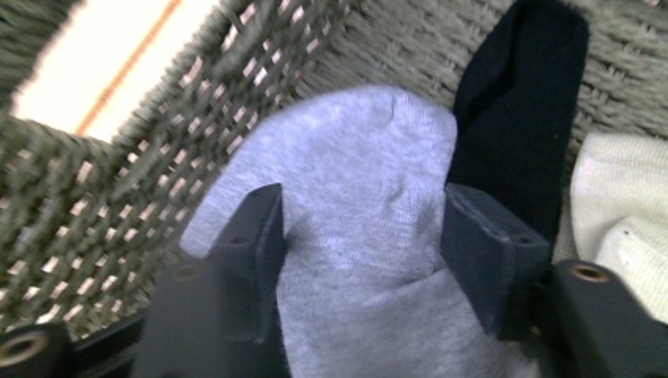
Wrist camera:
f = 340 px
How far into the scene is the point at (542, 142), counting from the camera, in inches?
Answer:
4.5
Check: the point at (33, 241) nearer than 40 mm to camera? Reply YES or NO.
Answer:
NO
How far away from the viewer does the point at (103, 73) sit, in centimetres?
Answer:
18.8
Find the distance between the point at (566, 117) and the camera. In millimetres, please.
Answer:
110
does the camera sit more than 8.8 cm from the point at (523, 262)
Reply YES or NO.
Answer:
NO
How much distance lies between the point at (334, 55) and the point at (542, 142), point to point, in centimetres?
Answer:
9.5
